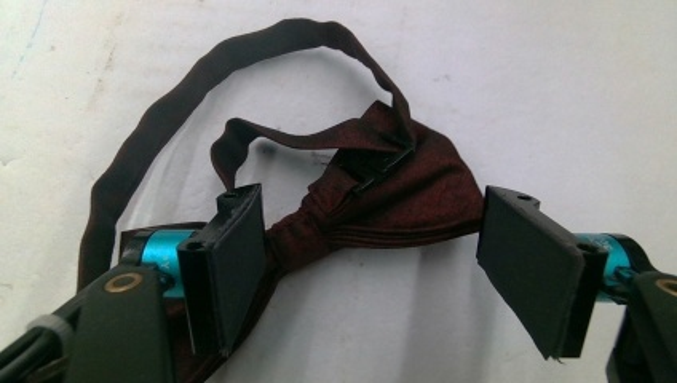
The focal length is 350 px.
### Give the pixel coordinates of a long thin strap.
(160, 120)

